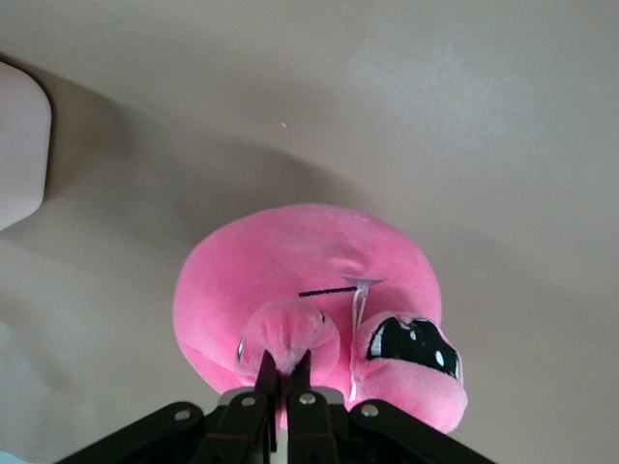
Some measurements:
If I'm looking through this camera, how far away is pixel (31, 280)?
56.9 cm.
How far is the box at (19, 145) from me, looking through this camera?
41.1 cm.
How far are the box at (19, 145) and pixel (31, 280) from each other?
25.6 cm.
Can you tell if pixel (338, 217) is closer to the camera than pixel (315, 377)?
No.
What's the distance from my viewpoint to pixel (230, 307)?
18.9 cm.
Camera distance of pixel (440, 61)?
39.8 cm.
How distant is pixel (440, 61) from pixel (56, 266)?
59.0 cm.
